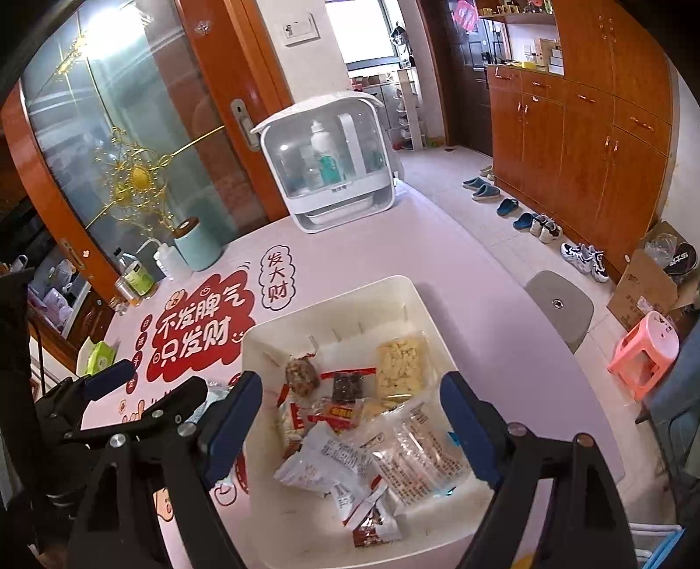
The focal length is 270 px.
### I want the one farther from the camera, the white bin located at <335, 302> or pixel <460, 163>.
Pixel <460, 163>

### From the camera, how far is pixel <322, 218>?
24.0 in

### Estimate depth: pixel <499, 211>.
64.5 in

